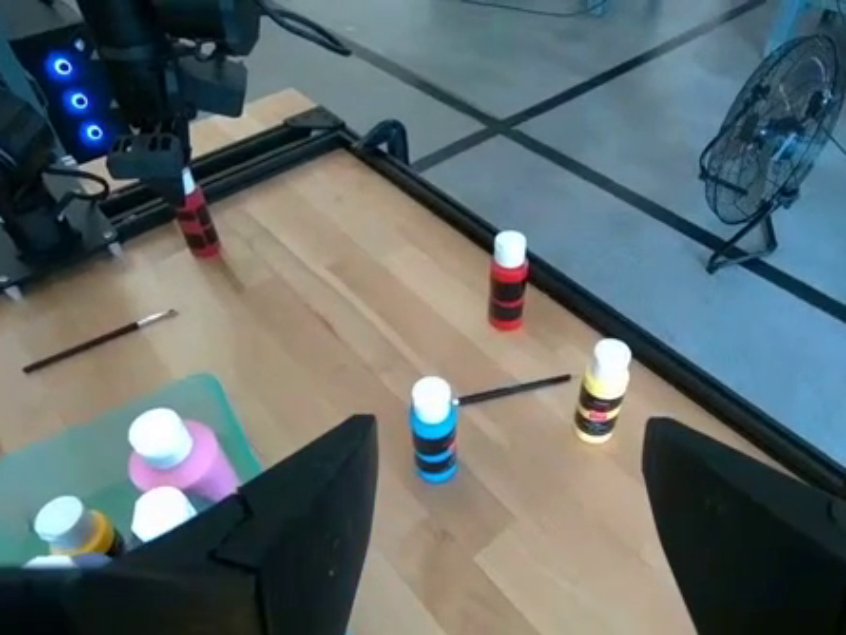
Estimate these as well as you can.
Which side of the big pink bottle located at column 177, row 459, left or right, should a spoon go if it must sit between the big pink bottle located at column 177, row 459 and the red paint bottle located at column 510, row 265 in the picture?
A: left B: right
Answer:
B
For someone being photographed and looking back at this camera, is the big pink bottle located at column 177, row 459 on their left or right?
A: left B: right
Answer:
B
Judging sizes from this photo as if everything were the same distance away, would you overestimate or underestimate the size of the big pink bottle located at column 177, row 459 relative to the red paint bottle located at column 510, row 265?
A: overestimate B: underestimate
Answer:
A
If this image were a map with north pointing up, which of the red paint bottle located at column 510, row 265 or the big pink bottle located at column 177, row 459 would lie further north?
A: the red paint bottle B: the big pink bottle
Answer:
A
